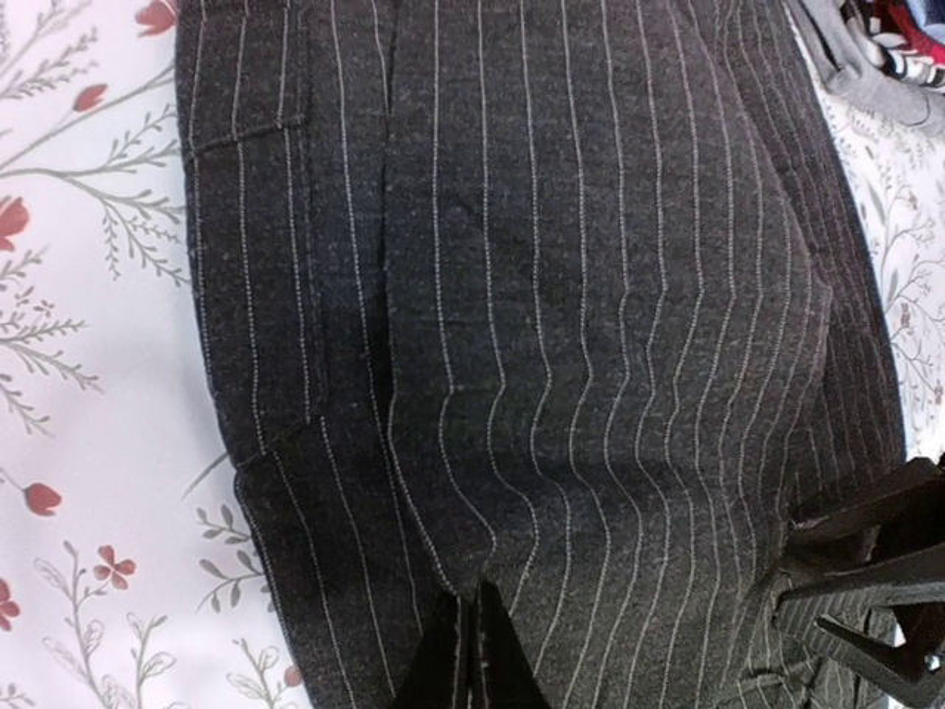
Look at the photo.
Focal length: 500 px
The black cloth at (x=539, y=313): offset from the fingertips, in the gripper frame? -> right 1.6 centimetres, then up 4.5 centimetres, then forward 4.5 centimetres
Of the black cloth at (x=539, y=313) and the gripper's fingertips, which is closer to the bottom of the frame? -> the gripper's fingertips
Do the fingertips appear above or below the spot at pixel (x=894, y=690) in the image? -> above
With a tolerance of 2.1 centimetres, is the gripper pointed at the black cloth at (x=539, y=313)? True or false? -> false
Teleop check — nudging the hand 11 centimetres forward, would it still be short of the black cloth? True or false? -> false
